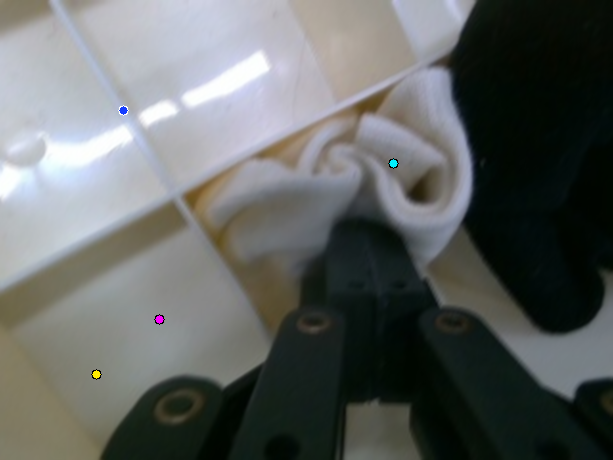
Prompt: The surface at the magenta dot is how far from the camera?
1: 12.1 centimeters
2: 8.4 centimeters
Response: 1: 12.1 centimeters

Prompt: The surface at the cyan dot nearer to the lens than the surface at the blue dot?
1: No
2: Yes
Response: 2: Yes

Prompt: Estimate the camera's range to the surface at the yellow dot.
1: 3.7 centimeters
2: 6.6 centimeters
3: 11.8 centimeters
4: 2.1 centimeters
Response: 3: 11.8 centimeters

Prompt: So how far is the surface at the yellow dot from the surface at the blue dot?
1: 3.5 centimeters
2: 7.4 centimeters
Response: 2: 7.4 centimeters

